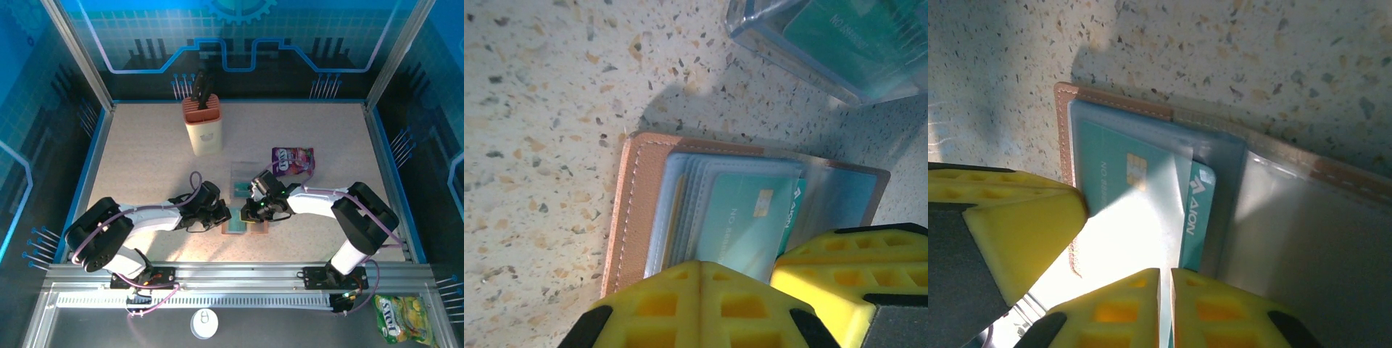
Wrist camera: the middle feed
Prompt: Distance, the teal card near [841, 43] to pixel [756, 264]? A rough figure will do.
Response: About 9 cm.

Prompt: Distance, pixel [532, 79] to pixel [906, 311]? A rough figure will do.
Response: About 12 cm.

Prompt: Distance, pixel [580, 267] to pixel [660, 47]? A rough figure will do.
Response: About 7 cm.

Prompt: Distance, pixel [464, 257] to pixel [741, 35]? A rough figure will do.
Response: About 10 cm.

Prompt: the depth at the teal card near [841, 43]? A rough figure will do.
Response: 10 cm from the camera.

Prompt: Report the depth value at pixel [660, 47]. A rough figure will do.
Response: 8 cm.

